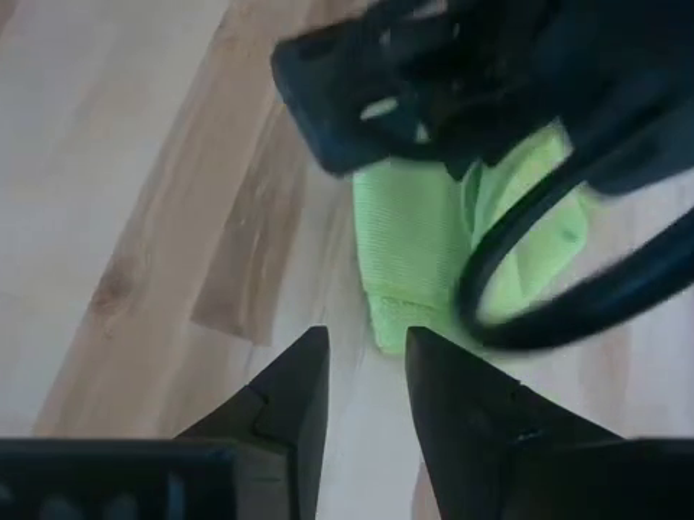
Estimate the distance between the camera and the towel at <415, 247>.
I'd say 10.2 inches.

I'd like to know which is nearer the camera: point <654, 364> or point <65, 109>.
Point <65, 109> sits closer.

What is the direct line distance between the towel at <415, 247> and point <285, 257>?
The distance is about 2.8 inches.

